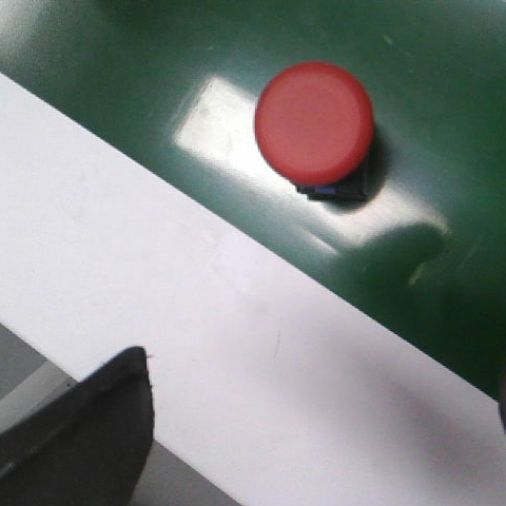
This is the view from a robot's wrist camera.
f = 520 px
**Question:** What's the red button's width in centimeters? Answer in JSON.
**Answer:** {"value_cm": 3.7}

